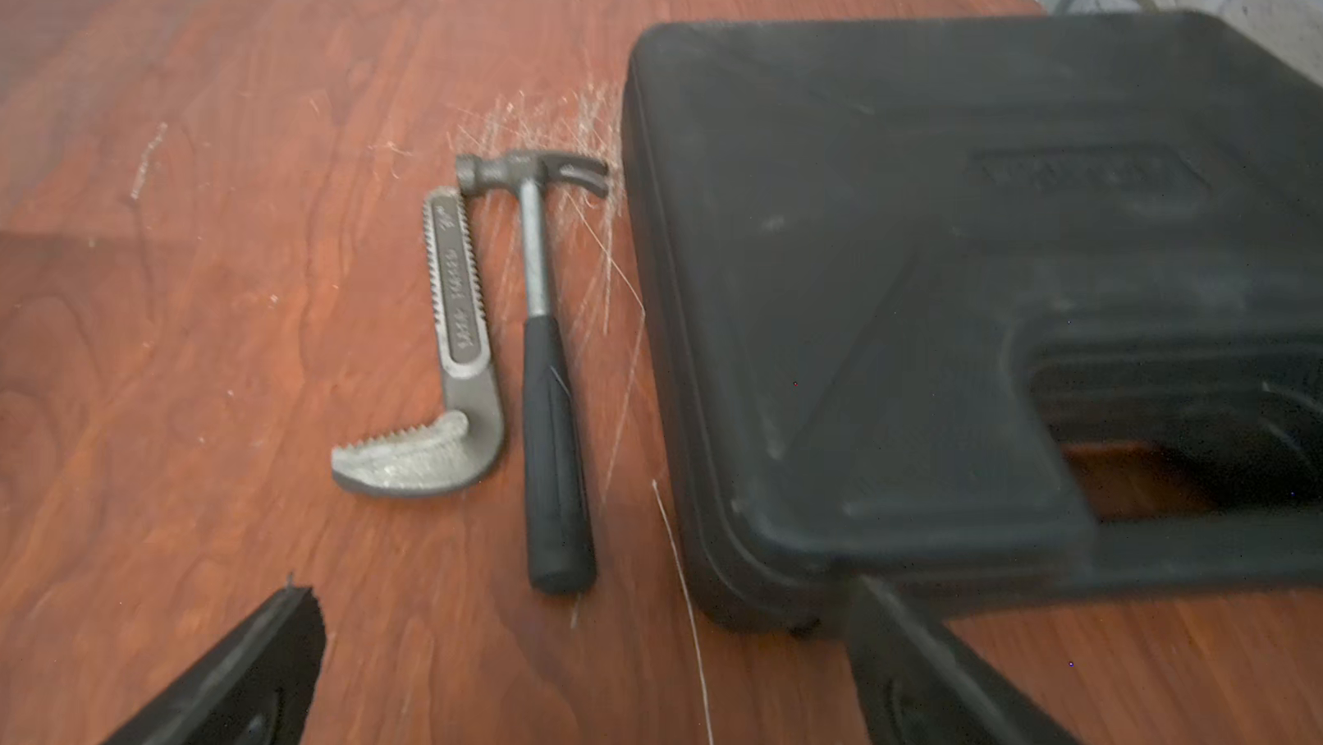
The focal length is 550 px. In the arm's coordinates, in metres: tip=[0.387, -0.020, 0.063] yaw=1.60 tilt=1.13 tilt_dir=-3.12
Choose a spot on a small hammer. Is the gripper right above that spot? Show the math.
Small hammer: at (561, 563)
Going straight down, the gripper lands at: (589, 666)
Error right in the image ≈ -0.007 m
Error up in the image ≈ 0.018 m
Image right, in the arm's axes = (cos(yaw), sin(yaw)) = (cos(1.60), sin(1.60)) = (-0.029, 1.000)
Image up, in the arm's axes = (-sin(yaw), cos(yaw)) = (-1.000, -0.029)
Move = error right × image right + error up × image up = -0.007 × (-0.029, 1.000) + 0.018 × (-1.000, -0.029) = (-0.018, -0.008) m
Goal = tip + move = (0.387, -0.020) + (-0.018, -0.008) = (0.369, -0.028) m
Distance to move = √((-0.018)² + (-0.008)²) = 0.01970 m
Lined up (within 0.02 m)? 0.01970 < 0.02, so yes
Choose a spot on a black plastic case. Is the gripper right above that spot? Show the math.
Black plastic case: at (994, 238)
Going straight down, the gripper lands at: (589, 666)
Error right in the image ≈ 0.103 m
Error up in the image ≈ 0.082 m
Image right, in the arm's axes = (cos(yaw), sin(yaw)) = (cos(1.60), sin(1.60)) = (-0.029, 1.000)
Image up, in the arm's axes = (-sin(yaw), cos(yaw)) = (-1.000, -0.029)
Move = error right × image right + error up × image up = 0.103 × (-0.029, 1.000) + 0.082 × (-1.000, -0.029) = (-0.085, 0.101) m
Goal = tip + move = (0.387, -0.020) + (-0.085, 0.101) = (0.302, 0.081) m
Distance to move = √((-0.085)² + 0.101²) = 0.132 m
Lined up (within 0.02 m)? 0.132 ≥ 0.02, so no
